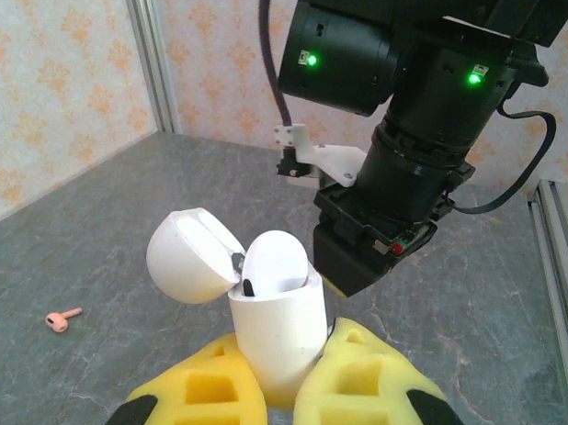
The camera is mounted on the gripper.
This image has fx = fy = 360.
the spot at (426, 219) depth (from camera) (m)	0.24
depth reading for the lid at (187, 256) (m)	0.07
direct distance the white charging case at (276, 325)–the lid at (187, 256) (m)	0.02
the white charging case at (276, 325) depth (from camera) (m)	0.07
